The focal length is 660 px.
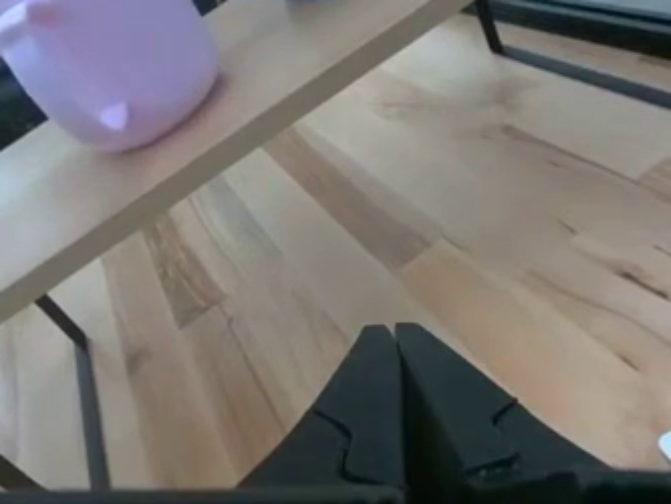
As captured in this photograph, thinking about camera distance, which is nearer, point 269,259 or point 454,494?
point 454,494

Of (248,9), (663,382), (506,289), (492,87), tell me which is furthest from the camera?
(492,87)

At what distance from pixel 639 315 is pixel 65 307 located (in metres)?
0.439

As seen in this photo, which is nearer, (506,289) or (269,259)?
(506,289)

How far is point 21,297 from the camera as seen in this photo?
26.0 cm

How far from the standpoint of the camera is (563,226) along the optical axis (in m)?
0.356

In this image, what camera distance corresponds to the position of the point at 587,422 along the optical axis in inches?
10.66

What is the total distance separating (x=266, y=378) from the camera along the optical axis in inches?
14.72

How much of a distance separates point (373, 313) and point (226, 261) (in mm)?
155

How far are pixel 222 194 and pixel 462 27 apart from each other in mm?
264

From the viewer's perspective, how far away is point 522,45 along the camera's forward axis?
0.516 metres

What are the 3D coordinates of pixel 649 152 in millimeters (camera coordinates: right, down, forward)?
(175, -56, 367)

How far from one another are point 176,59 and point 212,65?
0.023 m

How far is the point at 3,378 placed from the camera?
50.8 centimetres

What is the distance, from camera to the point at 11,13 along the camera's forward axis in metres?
0.249

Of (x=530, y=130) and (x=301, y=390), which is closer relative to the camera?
(x=301, y=390)

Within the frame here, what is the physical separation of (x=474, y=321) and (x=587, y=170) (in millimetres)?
120

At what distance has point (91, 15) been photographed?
0.859 feet

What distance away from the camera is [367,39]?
27.4cm

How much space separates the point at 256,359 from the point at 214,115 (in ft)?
0.525

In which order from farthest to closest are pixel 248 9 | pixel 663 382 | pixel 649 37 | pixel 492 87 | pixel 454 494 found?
pixel 492 87, pixel 649 37, pixel 248 9, pixel 663 382, pixel 454 494

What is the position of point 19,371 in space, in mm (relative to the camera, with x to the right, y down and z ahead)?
(-247, 93, 503)

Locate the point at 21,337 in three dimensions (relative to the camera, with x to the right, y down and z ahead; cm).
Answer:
(-26.4, 7.2, 54.1)
